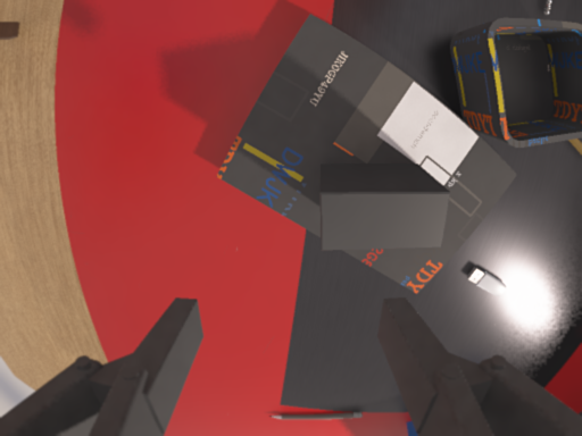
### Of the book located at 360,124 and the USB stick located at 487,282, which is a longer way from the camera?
The USB stick

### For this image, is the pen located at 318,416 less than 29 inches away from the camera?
Yes

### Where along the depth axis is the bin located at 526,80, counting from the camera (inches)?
6.0 inches

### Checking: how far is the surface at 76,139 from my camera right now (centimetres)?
21.1 centimetres

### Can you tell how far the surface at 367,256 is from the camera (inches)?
8.4 inches

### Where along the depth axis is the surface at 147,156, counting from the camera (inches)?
8.4 inches

